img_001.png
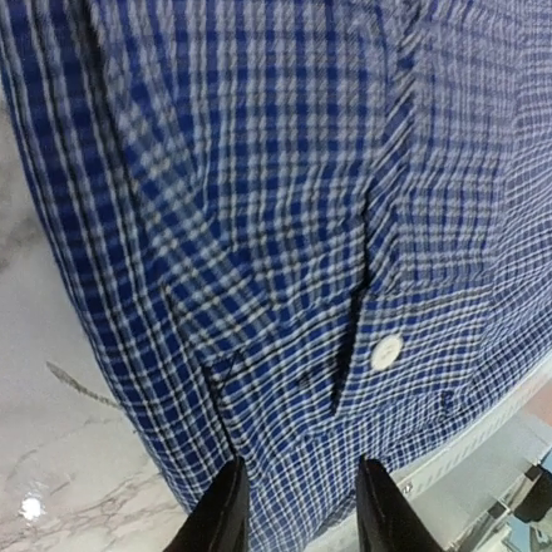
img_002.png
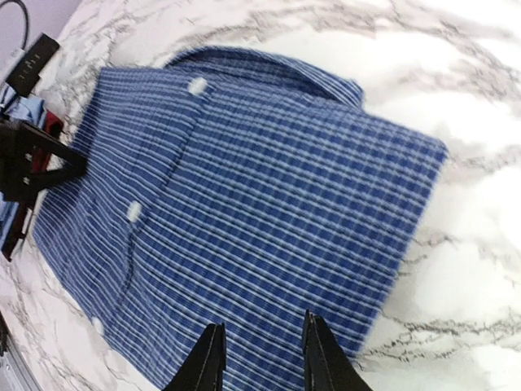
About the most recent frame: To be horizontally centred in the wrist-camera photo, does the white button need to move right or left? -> Right.
